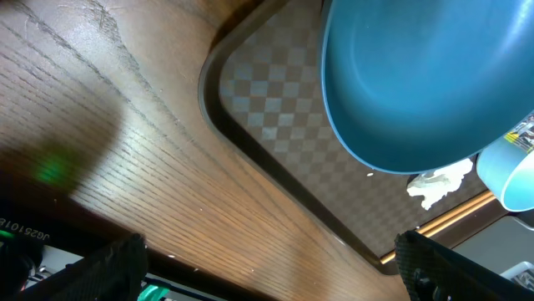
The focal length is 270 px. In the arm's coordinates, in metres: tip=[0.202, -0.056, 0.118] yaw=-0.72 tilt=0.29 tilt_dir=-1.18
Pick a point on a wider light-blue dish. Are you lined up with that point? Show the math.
Wider light-blue dish: at (427, 62)
Going straight down, the gripper lands at: (222, 102)
Gap right in the picture ≈ 0.165 m
Gap up in the picture ≈ 0.022 m
Picture right, in the arm's axes = (cos(yaw), sin(yaw)) = (cos(-0.72), sin(-0.72)) = (0.752, -0.659)
Picture up, in the arm's axes = (-sin(yaw), cos(yaw)) = (0.659, 0.752)
Move = gap right × picture right + gap up × picture up = 0.165 × (0.752, -0.659) + 0.022 × (0.659, 0.752) = (0.139, -0.092) m
New position = tip + move = (0.202, -0.056) + (0.139, -0.092) = (0.341, -0.148) m
Distance to move = √(0.139² + (-0.092)²) = 0.167 m
Lined up (within 0.02 m)? 0.167 ≥ 0.02, so no
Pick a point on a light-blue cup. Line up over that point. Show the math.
Light-blue cup: at (505, 165)
Going straight down, the gripper lands at: (222, 102)
Gap right in the picture ≈ 0.251 m
Gap up in the picture ≈ -0.066 m
Picture right, in the arm's axes = (cos(yaw), sin(yaw)) = (cos(-0.72), sin(-0.72)) = (0.752, -0.659)
Picture up, in the arm's axes = (-sin(yaw), cos(yaw)) = (0.659, 0.752)
Move = gap right × picture right + gap up × picture up = 0.251 × (0.752, -0.659) + (-0.066) × (0.659, 0.752) = (0.145, -0.215) m
New position = tip + move = (0.202, -0.056) + (0.145, -0.215) = (0.347, -0.271) m
Distance to move = √(0.145² + (-0.215)²) = 0.259 m
Already lined up (within 0.02 m)? 0.259 ≥ 0.02, so no
